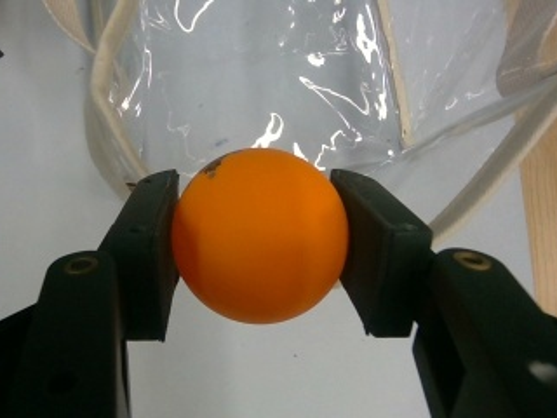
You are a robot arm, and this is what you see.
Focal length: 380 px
Query: I'd like to know the width of the orange ball. Report lengths in inches. Answer in JSON.
Result: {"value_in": 1.7}
